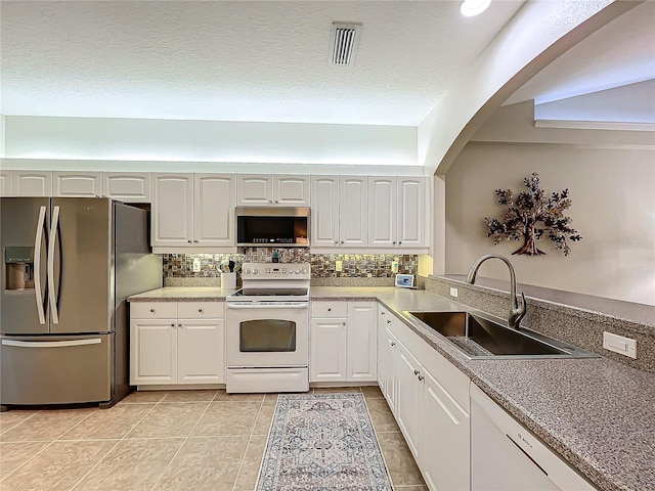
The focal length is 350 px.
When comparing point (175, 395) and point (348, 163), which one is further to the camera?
point (348, 163)

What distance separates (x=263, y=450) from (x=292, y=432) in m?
0.26

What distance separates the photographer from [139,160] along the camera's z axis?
12.0ft

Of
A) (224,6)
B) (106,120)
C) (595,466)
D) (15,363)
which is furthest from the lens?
(106,120)

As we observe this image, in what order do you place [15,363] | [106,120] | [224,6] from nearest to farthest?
[224,6], [15,363], [106,120]

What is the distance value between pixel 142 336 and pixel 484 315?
283 centimetres

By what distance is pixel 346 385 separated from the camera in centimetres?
324

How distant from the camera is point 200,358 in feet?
10.2

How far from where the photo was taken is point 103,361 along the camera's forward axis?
282 cm

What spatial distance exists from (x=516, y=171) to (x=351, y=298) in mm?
2389

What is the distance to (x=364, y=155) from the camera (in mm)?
3861

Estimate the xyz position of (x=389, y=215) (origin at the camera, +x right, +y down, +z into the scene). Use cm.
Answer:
(64, -31, 357)

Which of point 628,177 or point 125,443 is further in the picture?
point 628,177

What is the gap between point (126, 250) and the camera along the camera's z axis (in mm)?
3055

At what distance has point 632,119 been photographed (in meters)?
3.78

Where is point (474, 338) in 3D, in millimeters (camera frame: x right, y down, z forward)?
(973, 613, 2285)

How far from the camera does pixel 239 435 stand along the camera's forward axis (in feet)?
7.96

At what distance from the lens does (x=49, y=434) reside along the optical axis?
245 centimetres

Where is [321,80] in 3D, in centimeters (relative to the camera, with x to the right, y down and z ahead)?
(-5, -135, 281)

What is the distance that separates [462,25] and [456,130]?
877mm

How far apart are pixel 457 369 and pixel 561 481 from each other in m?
0.58

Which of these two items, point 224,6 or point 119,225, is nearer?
point 224,6

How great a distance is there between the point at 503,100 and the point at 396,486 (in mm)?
2546
